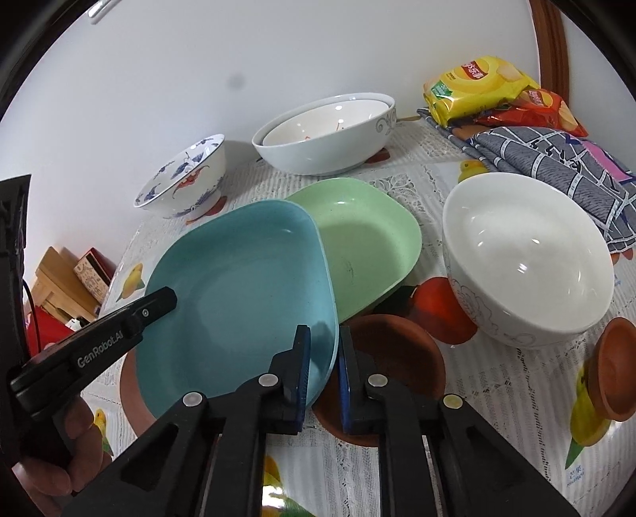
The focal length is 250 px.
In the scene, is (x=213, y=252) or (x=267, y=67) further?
(x=267, y=67)

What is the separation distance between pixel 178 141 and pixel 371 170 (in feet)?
1.195

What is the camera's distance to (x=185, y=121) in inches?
13.06

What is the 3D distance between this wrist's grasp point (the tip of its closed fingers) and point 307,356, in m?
0.036

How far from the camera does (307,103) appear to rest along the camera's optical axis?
1.131 feet

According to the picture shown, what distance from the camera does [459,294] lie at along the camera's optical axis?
11.3 cm

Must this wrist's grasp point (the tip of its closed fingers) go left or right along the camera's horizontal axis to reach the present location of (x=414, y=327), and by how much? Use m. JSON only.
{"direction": "right", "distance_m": 0.048}

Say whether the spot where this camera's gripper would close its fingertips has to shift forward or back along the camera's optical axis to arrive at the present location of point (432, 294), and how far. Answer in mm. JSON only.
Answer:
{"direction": "forward", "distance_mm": 32}

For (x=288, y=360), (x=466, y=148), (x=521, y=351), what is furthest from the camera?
(x=466, y=148)

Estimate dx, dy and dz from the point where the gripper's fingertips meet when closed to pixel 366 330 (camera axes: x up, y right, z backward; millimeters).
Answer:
(3, 24, -5)

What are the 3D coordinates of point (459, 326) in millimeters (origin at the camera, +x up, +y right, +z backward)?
(-36, 90, -141)

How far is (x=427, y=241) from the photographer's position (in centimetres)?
18.9

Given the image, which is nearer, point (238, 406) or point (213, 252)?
point (238, 406)

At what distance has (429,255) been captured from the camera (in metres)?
0.181

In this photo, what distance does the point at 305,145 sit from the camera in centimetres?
22.4

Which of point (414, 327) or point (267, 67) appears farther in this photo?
point (267, 67)

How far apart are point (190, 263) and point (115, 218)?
0.518m

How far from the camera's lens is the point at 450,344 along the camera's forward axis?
0.449 feet

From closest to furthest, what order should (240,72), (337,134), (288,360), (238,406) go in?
1. (238,406)
2. (288,360)
3. (337,134)
4. (240,72)

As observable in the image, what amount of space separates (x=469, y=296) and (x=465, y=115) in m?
0.315

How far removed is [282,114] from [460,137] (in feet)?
0.947

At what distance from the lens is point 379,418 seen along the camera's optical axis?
62 millimetres

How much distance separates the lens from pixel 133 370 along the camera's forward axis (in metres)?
0.171

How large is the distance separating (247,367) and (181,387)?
0.053m

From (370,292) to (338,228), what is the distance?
7.7cm

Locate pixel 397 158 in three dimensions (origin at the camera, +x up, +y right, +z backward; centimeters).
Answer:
(14.2, 9.4, -27.7)

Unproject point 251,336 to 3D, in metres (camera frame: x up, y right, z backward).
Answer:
(-0.041, -0.045, -0.148)
